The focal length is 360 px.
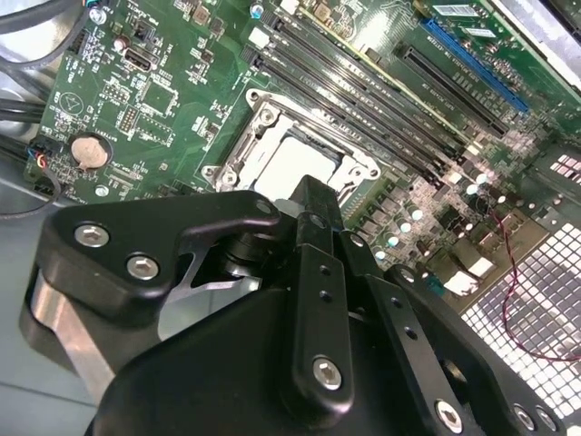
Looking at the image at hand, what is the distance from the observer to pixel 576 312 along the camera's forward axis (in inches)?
8.29

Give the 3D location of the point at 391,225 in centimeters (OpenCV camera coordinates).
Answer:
(7.7, 0.8, 27.1)

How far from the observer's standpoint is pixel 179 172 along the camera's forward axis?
232 mm

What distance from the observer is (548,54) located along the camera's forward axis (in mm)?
148

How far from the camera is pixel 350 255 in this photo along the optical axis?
117 millimetres

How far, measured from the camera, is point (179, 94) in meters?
0.208

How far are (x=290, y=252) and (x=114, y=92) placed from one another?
158 millimetres

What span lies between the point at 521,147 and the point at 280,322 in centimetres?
24.6

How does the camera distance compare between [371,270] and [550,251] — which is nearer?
[371,270]

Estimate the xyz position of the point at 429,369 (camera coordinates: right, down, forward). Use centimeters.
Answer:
(3.0, 3.2, 7.5)

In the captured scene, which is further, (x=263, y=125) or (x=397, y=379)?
(x=263, y=125)

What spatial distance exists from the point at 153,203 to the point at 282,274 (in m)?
0.041

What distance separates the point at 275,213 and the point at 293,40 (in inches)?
4.93

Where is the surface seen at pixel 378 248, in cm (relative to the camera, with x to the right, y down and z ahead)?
(6.8, 2.5, 27.6)

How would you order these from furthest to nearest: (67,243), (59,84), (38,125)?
(38,125) → (59,84) → (67,243)

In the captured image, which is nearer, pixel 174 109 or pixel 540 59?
pixel 540 59

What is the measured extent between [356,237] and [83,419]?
0.427 feet

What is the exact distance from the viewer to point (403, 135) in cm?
23.1

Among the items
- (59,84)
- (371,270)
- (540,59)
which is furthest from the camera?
(59,84)

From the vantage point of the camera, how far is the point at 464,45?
18.8 cm

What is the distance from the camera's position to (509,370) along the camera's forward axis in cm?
8.9

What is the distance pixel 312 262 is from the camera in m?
0.097

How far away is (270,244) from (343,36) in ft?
0.475
